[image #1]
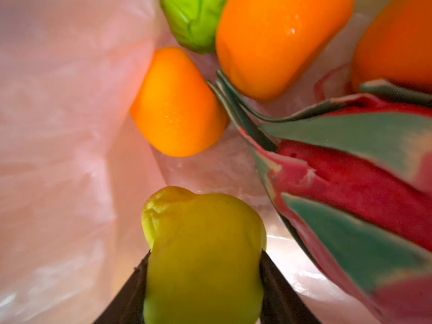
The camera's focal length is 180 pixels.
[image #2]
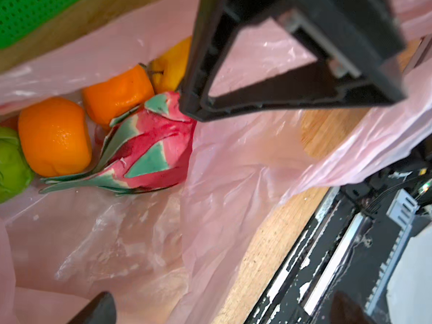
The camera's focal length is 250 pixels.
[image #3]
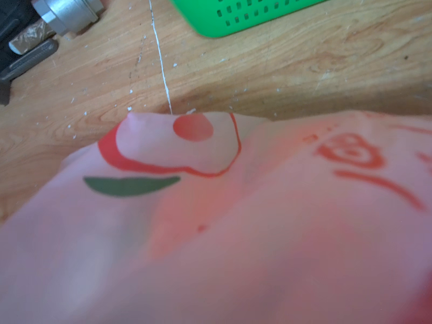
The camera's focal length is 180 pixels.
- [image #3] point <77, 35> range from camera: 26 centimeters
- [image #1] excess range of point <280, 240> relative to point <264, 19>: 6 centimeters
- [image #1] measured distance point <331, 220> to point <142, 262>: 8 centimeters
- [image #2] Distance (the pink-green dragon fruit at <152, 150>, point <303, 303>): 26 centimeters
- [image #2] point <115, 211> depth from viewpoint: 28 centimeters
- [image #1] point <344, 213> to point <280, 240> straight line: 9 centimeters
